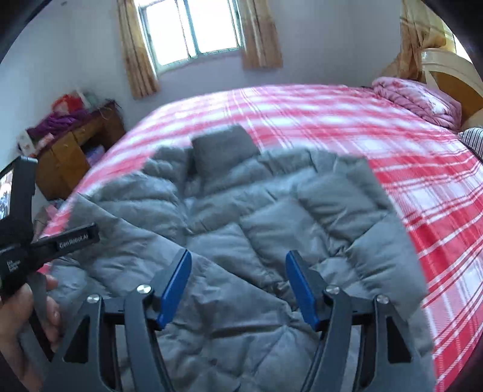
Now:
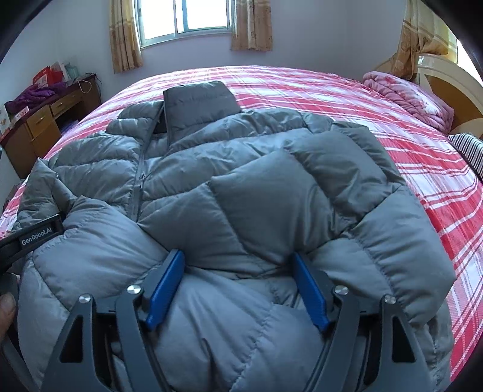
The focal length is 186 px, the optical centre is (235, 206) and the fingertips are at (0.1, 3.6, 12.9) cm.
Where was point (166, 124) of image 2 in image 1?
[196, 167]
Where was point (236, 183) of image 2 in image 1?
[257, 222]
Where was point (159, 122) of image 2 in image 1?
[190, 166]
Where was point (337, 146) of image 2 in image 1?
[334, 187]
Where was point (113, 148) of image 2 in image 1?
[156, 191]
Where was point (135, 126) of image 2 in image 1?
[170, 170]
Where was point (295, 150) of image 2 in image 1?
[300, 197]
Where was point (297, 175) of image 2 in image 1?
[300, 216]
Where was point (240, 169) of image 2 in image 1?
[259, 211]
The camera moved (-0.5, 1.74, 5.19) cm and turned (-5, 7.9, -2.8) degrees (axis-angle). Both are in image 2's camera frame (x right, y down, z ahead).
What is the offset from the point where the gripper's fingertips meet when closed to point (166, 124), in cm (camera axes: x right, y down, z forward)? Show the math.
Same point in image 1: (196, 167)
Lens distortion: too large to triangulate
Estimated depth ≈ 19.4 cm
Right of the camera ≈ -8.2 cm
Down from the camera ≈ -9.7 cm
Offset = (right, down, depth) - fingertips = (-8.2, -9.7, 19.4) - (0.1, 3.6, 12.9) = (-8.3, -13.3, 6.5) cm
If I closed now, would that point be between the fingertips? no
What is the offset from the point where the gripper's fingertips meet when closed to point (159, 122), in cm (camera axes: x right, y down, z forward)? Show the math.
Same point in image 1: (190, 166)
Lens distortion: too large to triangulate
Estimated depth ≈ 19.8 cm
Right of the camera ≈ -9.4 cm
Down from the camera ≈ -10.4 cm
Offset = (right, down, depth) - fingertips = (-9.4, -10.4, 19.8) - (0.1, 3.6, 12.9) = (-9.5, -14.0, 6.9) cm
If I closed now, would that point be between the fingertips? no
